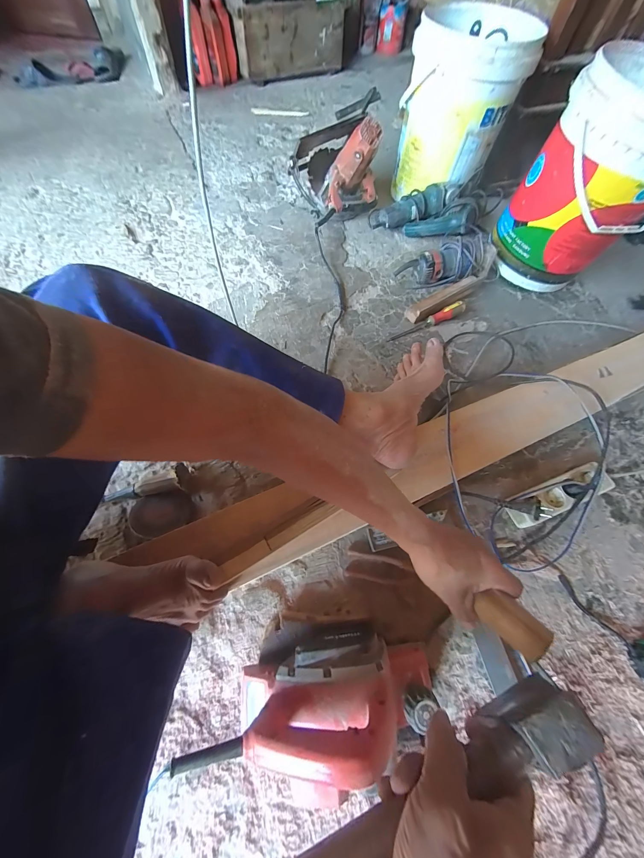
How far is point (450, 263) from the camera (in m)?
0.756
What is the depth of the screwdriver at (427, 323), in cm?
74.4
